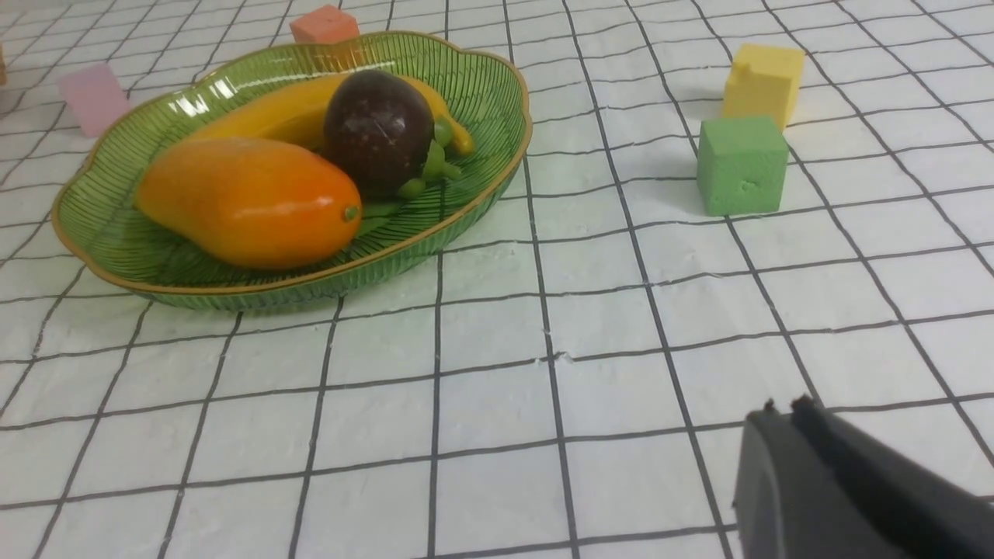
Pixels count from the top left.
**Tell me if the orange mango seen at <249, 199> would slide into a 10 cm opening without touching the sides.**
Yes

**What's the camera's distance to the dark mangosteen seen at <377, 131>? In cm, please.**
About 34.9 cm.

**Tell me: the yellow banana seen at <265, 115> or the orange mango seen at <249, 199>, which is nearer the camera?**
The orange mango is closest.

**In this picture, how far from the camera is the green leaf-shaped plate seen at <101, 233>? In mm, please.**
362 mm or so.

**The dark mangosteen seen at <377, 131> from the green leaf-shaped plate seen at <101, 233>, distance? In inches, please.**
Just about 6.0 in.

